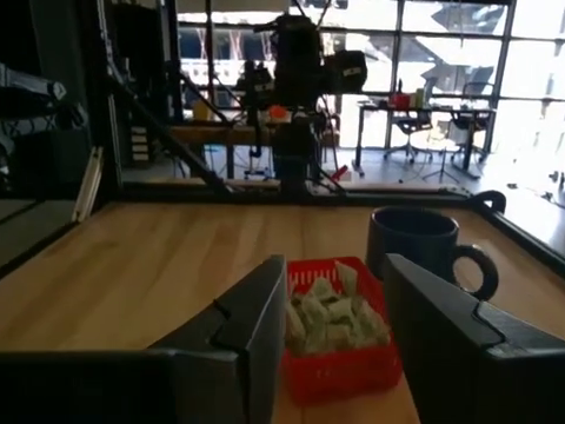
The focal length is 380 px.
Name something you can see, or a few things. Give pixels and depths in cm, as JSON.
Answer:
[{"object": "basket", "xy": [338, 376], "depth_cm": 29.0}, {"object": "sachets", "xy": [327, 312], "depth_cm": 33.9}]

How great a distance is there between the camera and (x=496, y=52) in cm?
405.8

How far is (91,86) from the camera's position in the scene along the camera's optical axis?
2.267ft

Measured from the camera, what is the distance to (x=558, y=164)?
3649mm

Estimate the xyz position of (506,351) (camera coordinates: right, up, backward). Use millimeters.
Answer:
(34, -21, -56)

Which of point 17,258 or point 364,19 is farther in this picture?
point 364,19

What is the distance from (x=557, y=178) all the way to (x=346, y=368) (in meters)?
4.173

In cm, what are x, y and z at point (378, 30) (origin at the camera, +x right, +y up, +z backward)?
(106.3, 201.2, -416.0)

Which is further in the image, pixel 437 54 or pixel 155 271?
pixel 437 54

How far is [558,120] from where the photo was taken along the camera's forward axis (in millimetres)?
4023

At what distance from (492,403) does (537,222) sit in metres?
3.583

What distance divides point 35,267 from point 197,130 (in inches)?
49.88

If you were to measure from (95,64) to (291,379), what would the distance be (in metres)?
0.636

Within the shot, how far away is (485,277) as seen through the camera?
38.4 centimetres

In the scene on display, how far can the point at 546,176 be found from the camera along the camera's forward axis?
371.0cm

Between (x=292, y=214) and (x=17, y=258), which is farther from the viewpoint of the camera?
(x=292, y=214)

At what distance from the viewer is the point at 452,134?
4200 mm

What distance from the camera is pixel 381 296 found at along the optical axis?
361 mm
